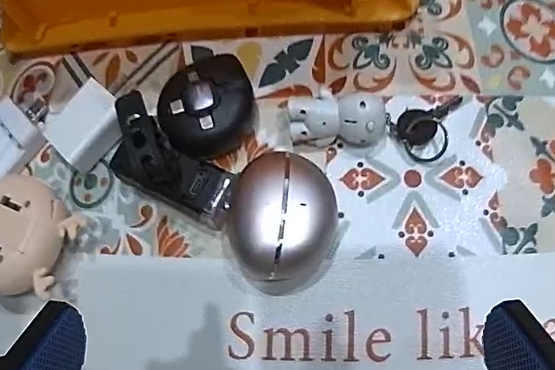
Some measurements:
Any idea how wide the silver case near (283,220) is? [mm] Roughly is fine. Don't use digits.
Fifty-two millimetres.
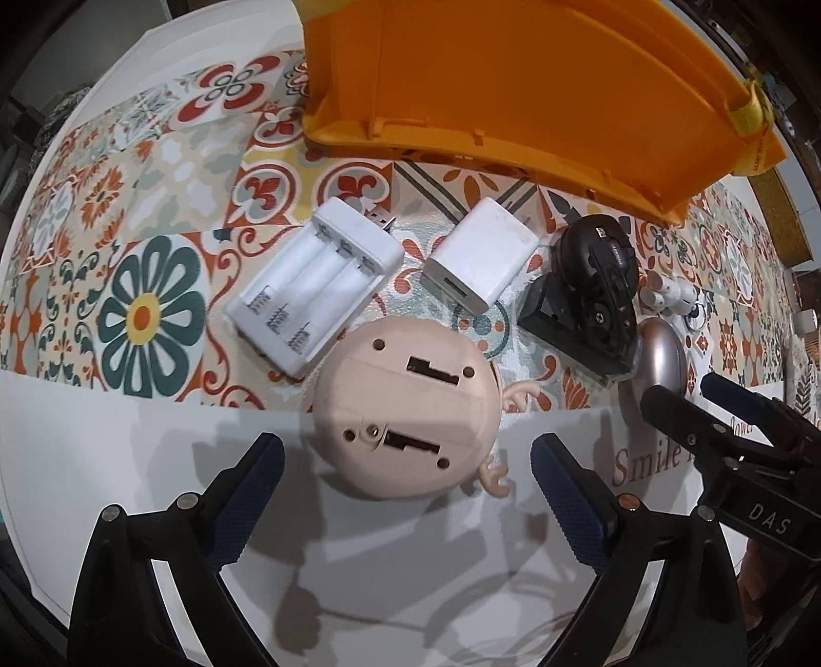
Any idea how wide the white power adapter near (480,262) is? [mm] Roughly is fine. Don't use digits.
Thirty-four millimetres.
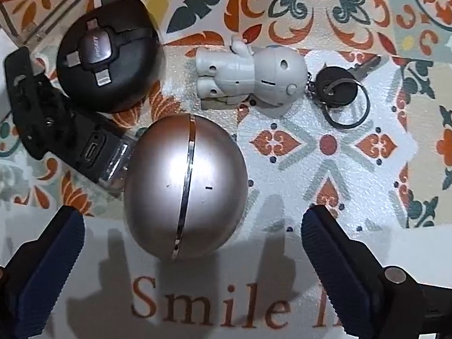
Any idea how wide the silver egg near (187,188) is? [mm] Roughly is fine. Don't use digits.
Fifty millimetres.
